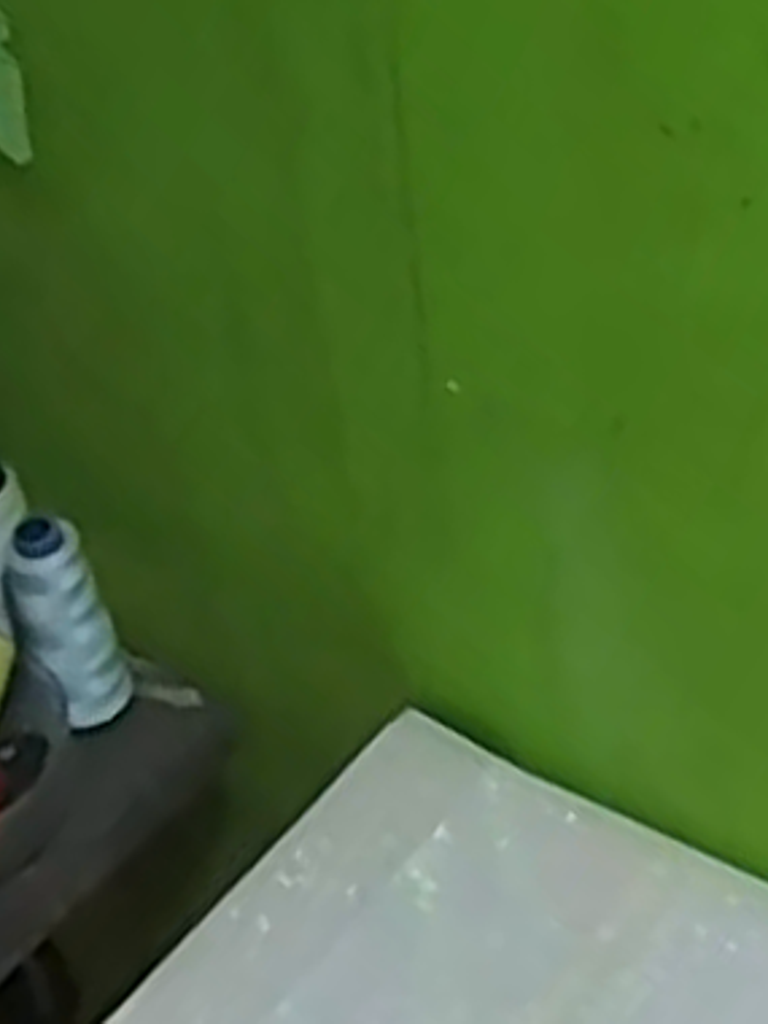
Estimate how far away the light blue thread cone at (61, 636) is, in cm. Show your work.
Opposite edges: (24, 519), (104, 725)
True size ≈ 10.4 cm
Apparent size = sqrt((104 - 24)^2 + (725 - 519)^2) = 221 px
Focal length ≈ 1830 px
Distance = focal length * true size / apparent size = 1830 * 10.4 / 221 = 86.1 cm
